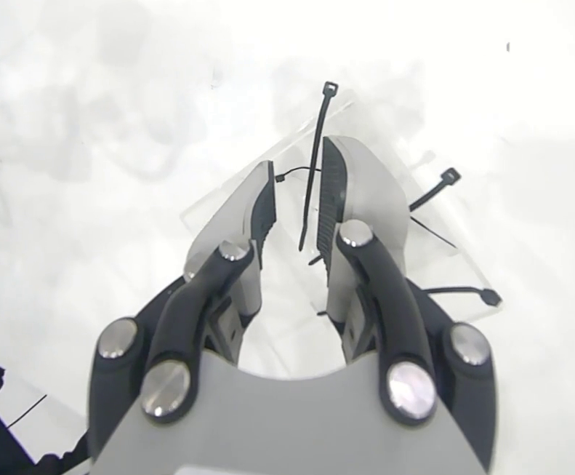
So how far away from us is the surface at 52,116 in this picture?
Estimated at 0.199 metres.

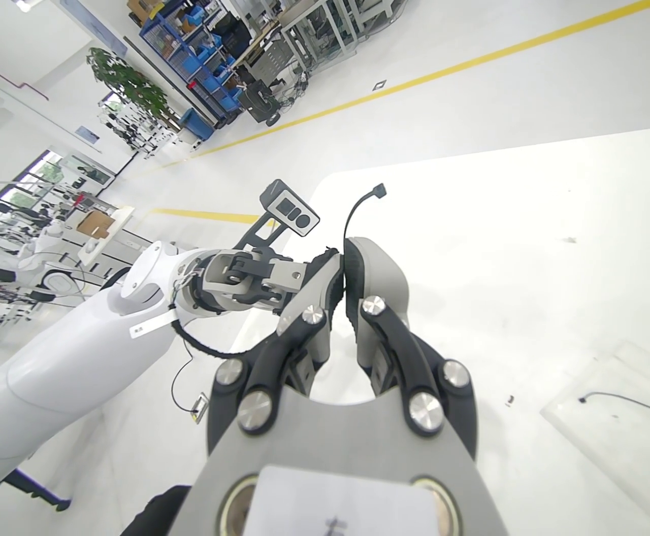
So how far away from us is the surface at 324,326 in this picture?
Estimated at 0.083 metres.

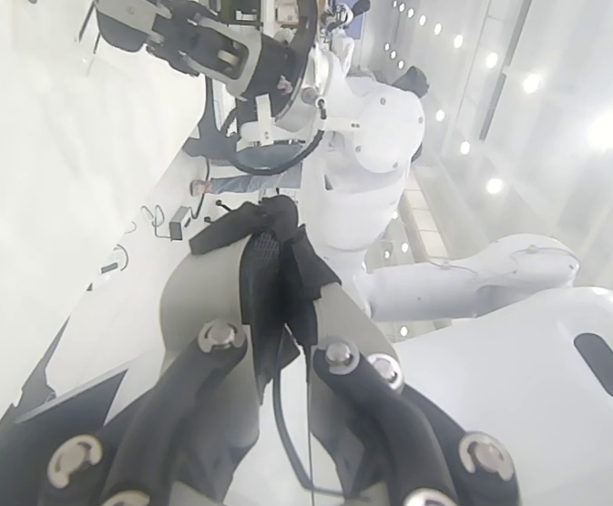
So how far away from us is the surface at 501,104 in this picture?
Estimated at 5.407 metres.

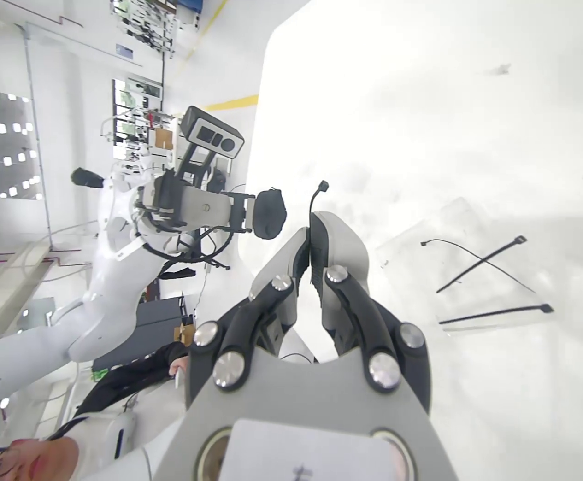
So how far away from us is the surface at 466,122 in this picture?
Estimated at 0.169 metres.

